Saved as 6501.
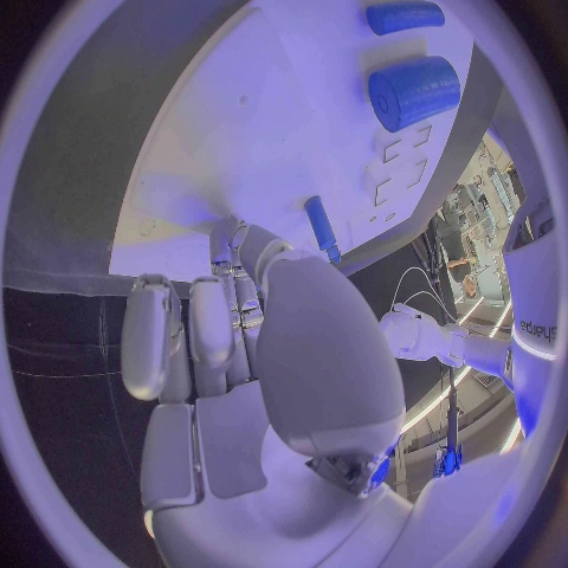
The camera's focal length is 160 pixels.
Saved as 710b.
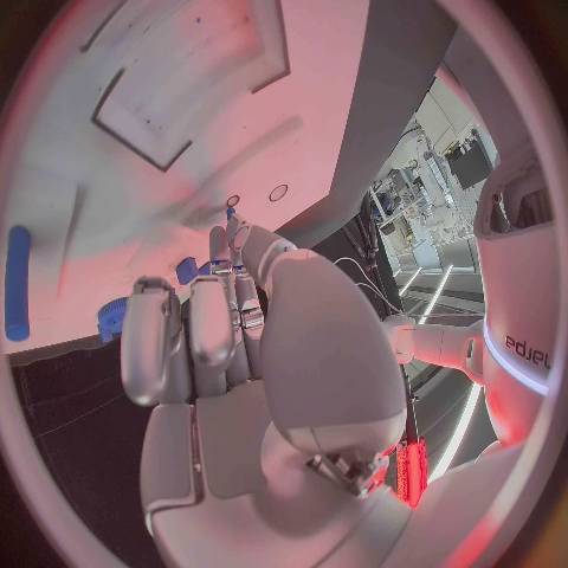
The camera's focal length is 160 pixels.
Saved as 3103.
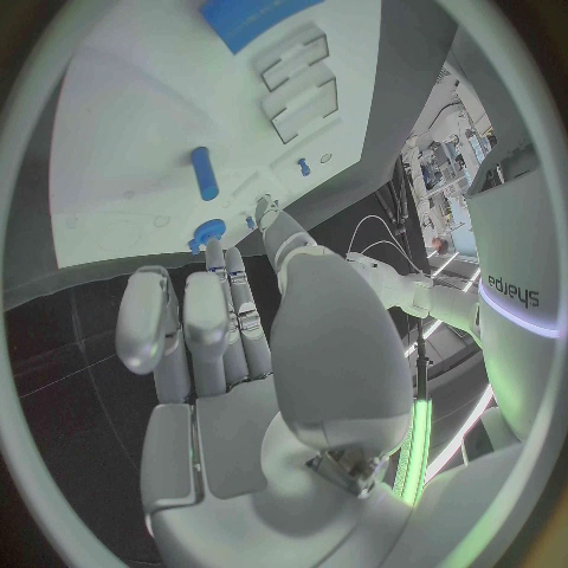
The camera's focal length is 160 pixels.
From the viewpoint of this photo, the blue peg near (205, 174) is 11.3 cm away.
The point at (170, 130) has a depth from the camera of 8.8 cm.
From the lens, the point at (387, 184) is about 61.5 cm away.
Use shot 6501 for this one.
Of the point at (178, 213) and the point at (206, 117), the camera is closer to the point at (206, 117).
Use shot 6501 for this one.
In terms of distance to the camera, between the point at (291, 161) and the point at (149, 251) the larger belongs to the point at (149, 251).
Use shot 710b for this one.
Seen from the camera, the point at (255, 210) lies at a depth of 16.0 cm.
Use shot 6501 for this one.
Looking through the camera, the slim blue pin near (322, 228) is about 12.8 cm away.
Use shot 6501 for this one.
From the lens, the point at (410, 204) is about 22.6 cm away.
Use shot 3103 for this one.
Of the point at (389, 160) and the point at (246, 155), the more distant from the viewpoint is the point at (389, 160).
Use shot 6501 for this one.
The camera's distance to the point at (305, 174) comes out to 12.0 cm.
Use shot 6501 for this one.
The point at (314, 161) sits 11.1 cm from the camera.
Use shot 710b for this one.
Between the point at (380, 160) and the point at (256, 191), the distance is 24.7 cm.
